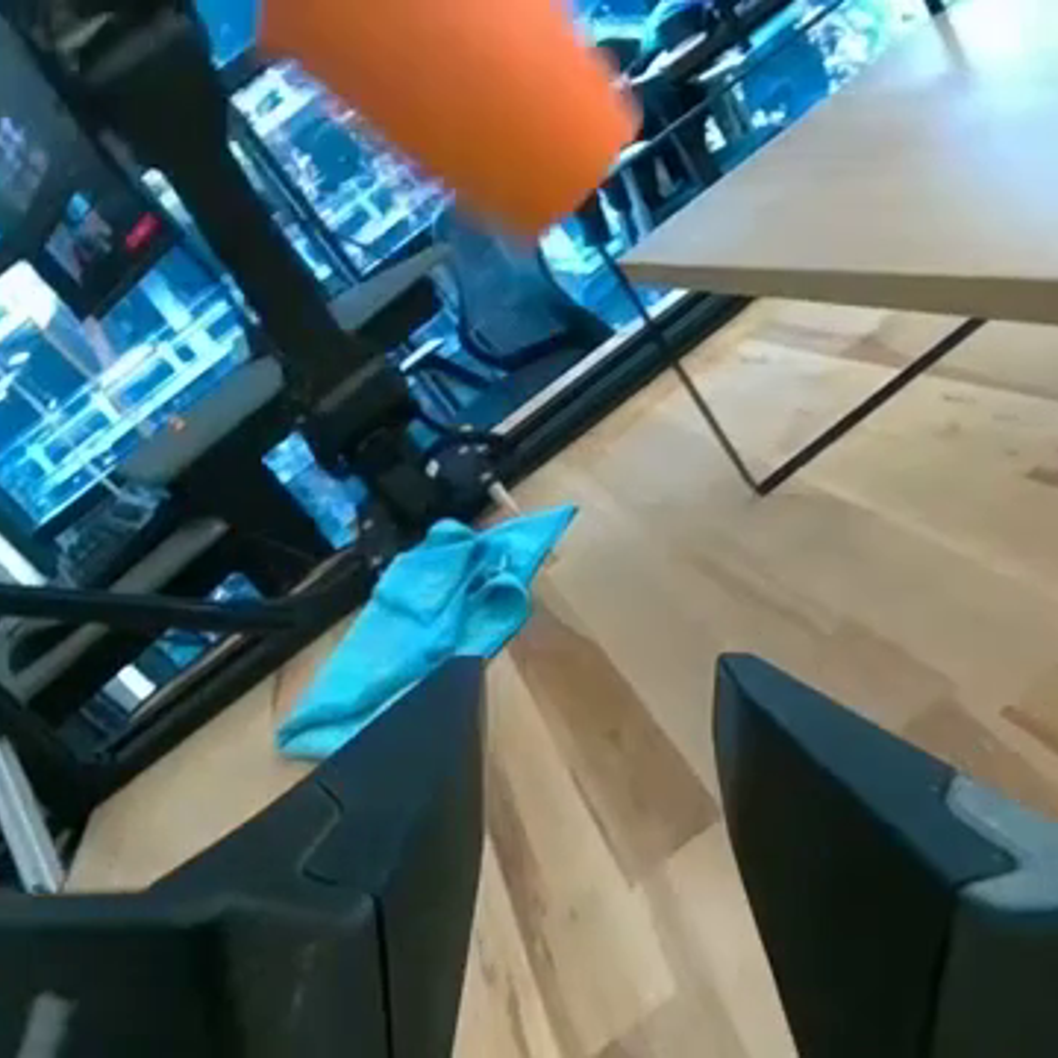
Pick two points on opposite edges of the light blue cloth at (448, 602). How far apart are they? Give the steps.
Actual size ≈ 24.6 cm
Opposite edges: (279, 746), (564, 505)
Size in pixels = √((564 - 279)² + (746 - 505)²) = 373 px
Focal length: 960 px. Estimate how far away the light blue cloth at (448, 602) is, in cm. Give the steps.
Distance from the camera = focal length · actual size / size in pixels = 960 · 24.6 / 373 = 63.3 cm
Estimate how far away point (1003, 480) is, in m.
0.400
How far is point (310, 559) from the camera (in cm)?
113.1
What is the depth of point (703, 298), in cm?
79.8
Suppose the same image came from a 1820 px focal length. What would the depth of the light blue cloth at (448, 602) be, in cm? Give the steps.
Distance from the camera = focal length · actual size / size in pixels = 1820 · 24.6 / 373 = 120.0 cm
